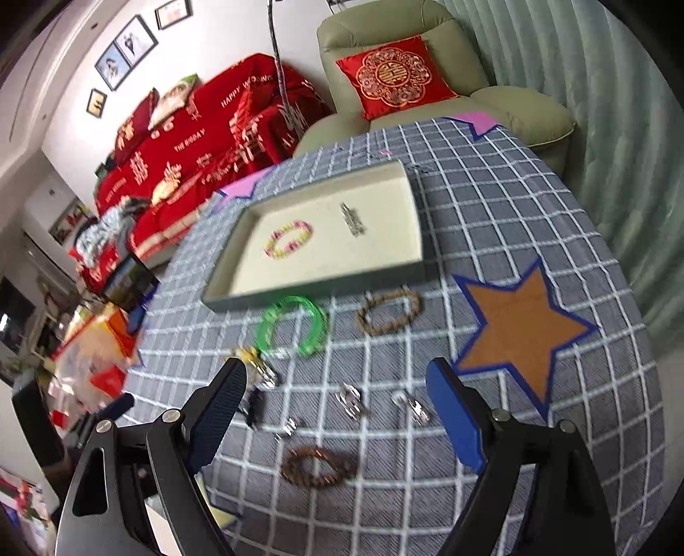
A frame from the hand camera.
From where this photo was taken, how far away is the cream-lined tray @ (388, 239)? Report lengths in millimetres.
305 mm.
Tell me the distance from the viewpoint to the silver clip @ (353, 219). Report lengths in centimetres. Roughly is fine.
35 cm.
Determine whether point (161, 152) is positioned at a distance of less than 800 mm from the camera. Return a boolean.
False
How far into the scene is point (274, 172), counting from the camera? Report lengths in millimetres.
590 mm.
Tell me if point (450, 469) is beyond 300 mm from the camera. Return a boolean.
False
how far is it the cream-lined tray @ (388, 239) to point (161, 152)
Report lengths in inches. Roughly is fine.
81 in.
